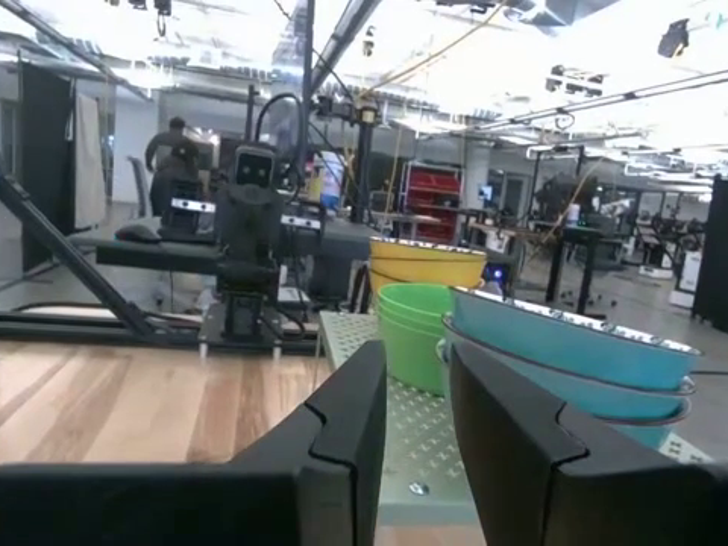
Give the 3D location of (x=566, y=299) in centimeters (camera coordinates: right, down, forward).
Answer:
(197.5, 25.9, 476.8)

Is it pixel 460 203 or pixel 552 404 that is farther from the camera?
pixel 460 203

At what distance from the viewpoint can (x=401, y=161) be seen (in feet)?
15.695

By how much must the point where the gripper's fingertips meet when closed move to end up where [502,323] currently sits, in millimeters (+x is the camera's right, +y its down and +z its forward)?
(52, 4, 117)

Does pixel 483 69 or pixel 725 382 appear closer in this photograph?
pixel 725 382

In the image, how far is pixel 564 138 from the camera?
5.141m

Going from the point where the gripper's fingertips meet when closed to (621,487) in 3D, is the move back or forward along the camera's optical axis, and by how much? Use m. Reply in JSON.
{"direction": "back", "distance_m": 0.063}

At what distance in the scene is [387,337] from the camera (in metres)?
0.353

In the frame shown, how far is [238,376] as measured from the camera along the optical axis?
0.663 meters

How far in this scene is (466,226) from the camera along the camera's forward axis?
16.125 ft

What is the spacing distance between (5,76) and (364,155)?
309.3 cm

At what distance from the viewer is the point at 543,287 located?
4833mm

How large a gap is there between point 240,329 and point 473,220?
14.383 feet

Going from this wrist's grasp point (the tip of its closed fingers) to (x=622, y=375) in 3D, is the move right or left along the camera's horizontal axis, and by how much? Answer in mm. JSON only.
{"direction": "right", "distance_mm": 100}

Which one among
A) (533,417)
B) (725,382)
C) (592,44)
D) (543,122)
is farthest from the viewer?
(543,122)

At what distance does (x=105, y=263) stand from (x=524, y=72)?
4.655 metres

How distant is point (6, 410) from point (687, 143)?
6.134m

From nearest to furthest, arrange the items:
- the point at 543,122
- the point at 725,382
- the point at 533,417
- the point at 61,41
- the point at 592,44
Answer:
the point at 533,417 → the point at 725,382 → the point at 61,41 → the point at 592,44 → the point at 543,122

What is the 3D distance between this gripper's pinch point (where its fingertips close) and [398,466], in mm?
155

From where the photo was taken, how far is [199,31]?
14.492 ft

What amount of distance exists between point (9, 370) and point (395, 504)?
1.912ft

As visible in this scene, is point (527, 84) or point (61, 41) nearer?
point (61, 41)

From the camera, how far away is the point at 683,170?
17.061 feet

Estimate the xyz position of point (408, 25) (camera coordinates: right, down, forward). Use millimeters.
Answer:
(419, -2312, 4584)

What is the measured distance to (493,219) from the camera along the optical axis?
16.067 feet

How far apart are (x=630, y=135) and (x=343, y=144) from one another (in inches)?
172.14

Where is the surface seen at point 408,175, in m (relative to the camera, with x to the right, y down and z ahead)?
(0.435, -0.947, 4.779)
